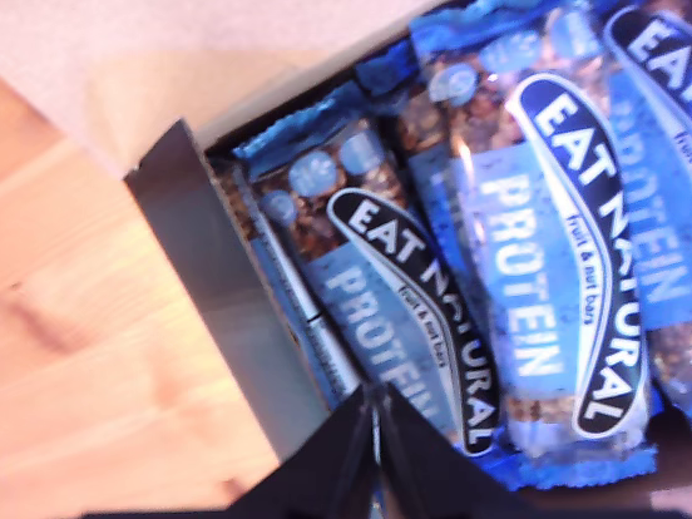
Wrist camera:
The spot at pixel (334, 441) — depth? I need it in centimetres.
=> roughly 9.9 cm
Please compute the straight-line distance between the spot at pixel (334, 441) and the bars seen at (537, 257). I need it in centimetres.
=> roughly 7.0 cm
Please tell me the depth of the spot at pixel (458, 18) as seen from the camera. I need it in centimetres.
=> roughly 13.1 cm
Find the depth of the bars seen at (537, 257). I need it in centimetres.
=> roughly 13.8 cm
